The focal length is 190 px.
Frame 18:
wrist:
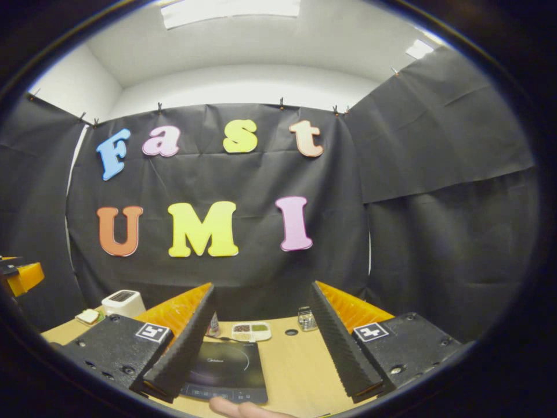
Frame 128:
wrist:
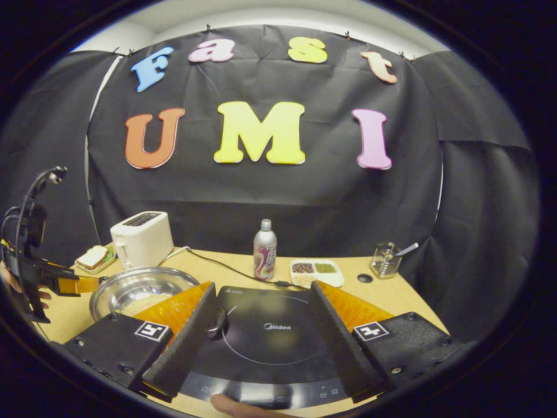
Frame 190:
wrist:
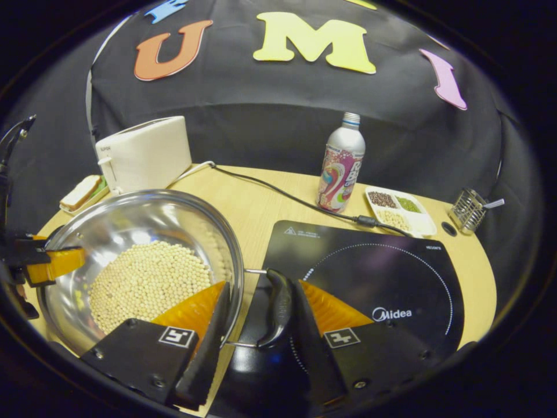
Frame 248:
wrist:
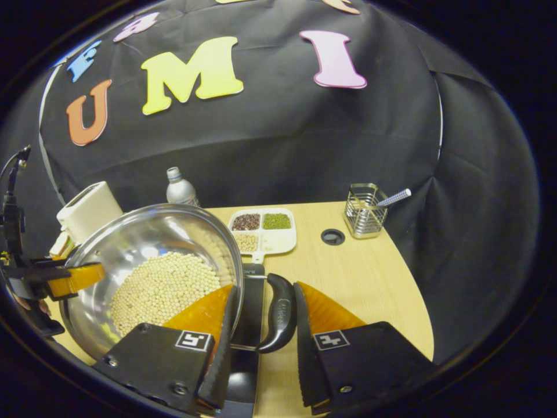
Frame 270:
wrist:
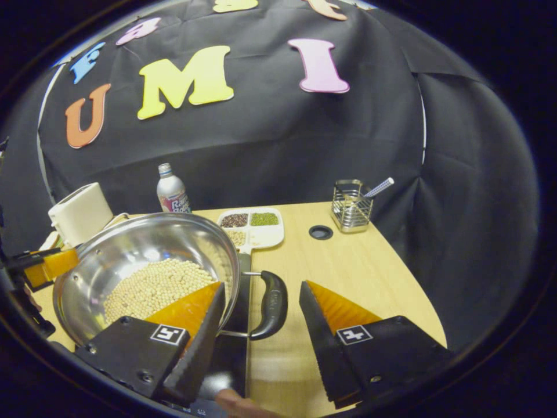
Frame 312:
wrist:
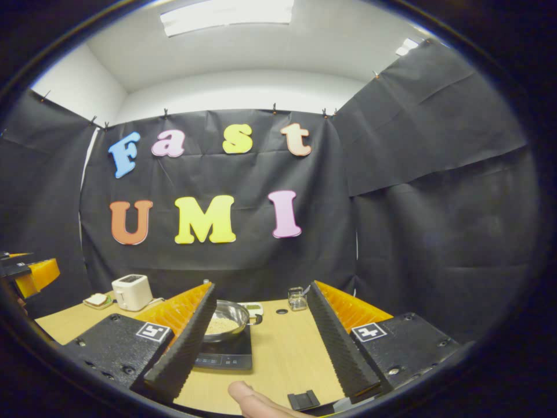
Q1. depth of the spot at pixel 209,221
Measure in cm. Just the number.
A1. 100.6

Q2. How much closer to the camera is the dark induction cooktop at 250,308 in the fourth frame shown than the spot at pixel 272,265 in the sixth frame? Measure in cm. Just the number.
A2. 76.6

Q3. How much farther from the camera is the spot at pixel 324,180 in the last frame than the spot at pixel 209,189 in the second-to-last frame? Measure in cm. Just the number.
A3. 52.2

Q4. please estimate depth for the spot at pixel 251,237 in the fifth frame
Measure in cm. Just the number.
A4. 37.6

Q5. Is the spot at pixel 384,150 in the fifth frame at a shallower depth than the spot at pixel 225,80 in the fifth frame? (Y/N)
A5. N

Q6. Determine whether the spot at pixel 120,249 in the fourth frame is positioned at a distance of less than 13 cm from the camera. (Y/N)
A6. N

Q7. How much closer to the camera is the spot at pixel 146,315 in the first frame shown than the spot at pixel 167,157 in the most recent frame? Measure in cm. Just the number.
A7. 93.5

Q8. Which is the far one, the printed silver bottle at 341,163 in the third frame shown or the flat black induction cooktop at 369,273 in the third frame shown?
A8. printed silver bottle

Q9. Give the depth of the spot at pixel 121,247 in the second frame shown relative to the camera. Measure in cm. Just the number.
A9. 38.5

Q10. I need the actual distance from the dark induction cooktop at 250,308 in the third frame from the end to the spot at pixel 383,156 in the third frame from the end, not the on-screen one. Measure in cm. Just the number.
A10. 61.3

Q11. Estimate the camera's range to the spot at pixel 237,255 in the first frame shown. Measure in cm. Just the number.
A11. 87.2

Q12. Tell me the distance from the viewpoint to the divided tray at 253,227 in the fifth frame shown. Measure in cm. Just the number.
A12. 40.9

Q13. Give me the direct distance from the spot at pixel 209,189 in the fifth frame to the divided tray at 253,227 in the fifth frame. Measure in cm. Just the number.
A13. 29.5

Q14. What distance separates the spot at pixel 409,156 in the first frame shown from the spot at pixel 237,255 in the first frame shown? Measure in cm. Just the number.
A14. 98.9

